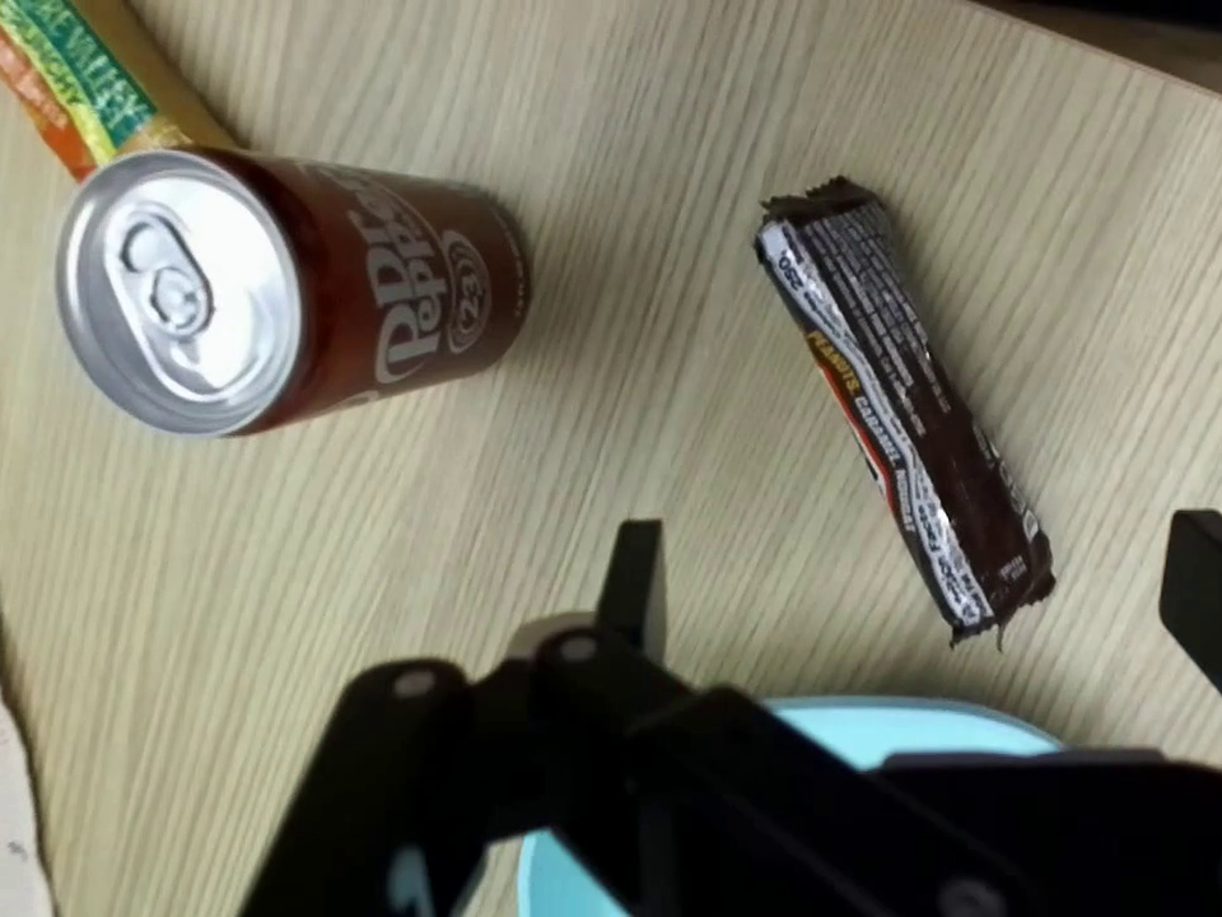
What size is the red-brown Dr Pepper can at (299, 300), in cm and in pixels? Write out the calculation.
Real span ≈ 10.8 cm
Endpoints: (58, 281), (524, 318)
Span in the image = √((524 - 58)² + (318 - 281)²) = 467 px
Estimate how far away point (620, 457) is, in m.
0.277
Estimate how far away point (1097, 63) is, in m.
0.231
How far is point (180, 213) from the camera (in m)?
0.174
